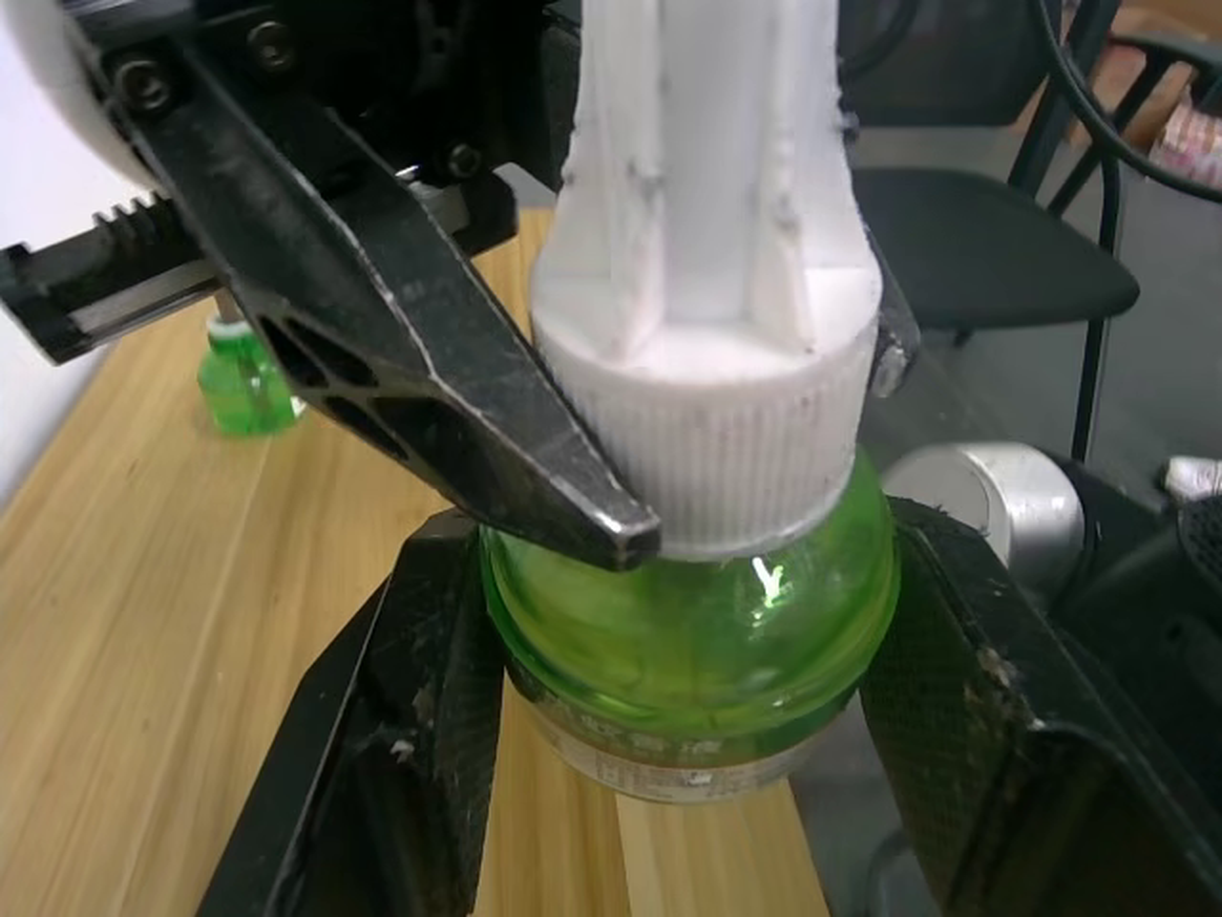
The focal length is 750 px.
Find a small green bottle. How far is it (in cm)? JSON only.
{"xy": [239, 381], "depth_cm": 33.6}
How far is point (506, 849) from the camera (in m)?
0.209
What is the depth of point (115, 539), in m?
0.295
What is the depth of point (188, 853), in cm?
20.7
